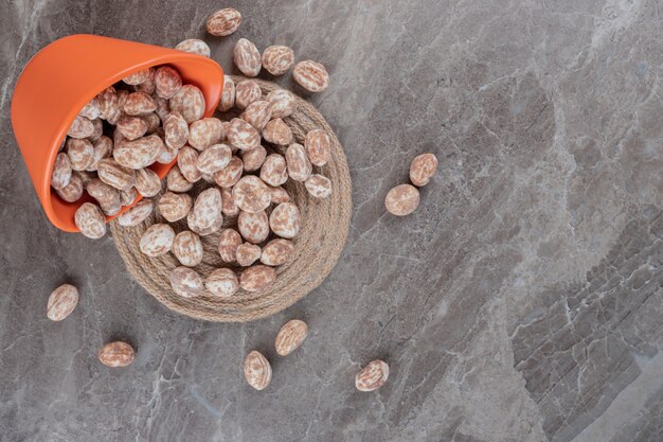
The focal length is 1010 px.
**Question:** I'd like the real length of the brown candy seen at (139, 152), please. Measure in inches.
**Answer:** About 1.3 inches.

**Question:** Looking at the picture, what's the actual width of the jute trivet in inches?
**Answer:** About 6.6 inches.

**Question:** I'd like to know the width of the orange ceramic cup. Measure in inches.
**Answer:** About 4.4 inches.

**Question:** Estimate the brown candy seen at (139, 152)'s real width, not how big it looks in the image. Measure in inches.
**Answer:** About 0.7 inches.

